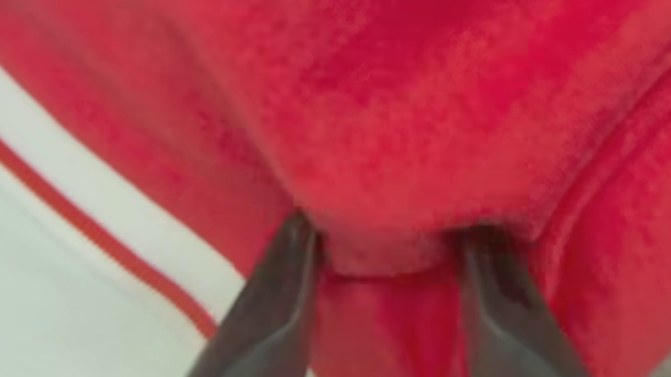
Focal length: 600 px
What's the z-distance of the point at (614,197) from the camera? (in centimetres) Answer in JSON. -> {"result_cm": 9.3}
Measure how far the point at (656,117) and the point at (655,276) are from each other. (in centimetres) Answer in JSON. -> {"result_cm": 2.6}
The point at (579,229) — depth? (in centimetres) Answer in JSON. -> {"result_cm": 9.4}
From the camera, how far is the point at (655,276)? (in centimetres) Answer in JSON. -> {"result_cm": 8.8}
